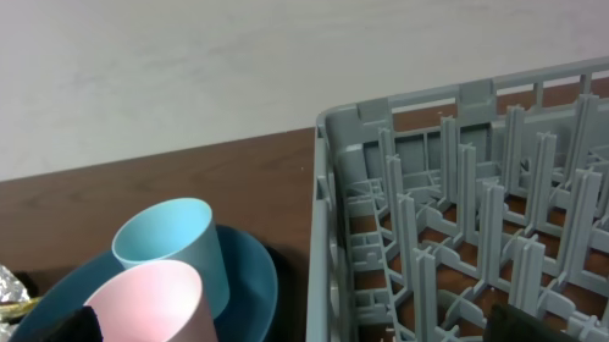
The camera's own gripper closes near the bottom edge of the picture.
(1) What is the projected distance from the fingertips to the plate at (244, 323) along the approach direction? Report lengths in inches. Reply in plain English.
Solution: For the fingertips to be even with the plate at (244, 323), the arm must advance 7 in.
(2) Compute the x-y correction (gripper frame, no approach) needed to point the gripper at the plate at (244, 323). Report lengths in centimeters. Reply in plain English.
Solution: In the tool frame, pointing the fingers straight at the plate at (244, 323) calls for a shift of 3 cm to the left and 15 cm down.
